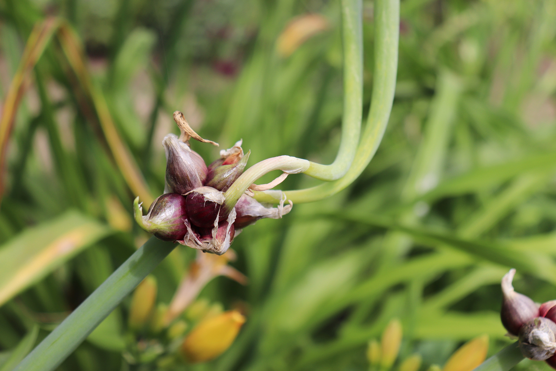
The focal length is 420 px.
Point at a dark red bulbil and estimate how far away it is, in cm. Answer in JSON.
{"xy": [202, 211], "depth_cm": 12.0}
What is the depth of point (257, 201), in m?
0.129
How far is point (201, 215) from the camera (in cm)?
12.1
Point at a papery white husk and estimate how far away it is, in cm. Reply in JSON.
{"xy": [261, 208], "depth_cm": 12.5}
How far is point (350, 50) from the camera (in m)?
0.174
